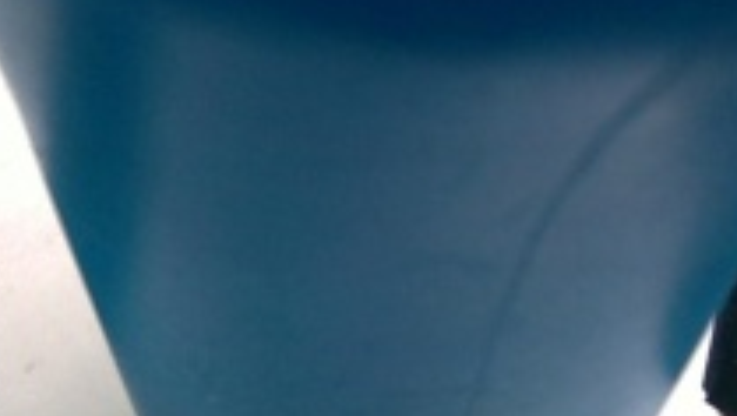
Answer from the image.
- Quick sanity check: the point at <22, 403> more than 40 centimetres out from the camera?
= no
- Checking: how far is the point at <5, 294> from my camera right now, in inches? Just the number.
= 7.2
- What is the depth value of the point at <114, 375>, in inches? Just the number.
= 6.7
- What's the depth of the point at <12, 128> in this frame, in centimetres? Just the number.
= 21.4
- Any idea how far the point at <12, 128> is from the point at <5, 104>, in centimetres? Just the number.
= 1.2
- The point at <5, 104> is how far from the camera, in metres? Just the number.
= 0.220
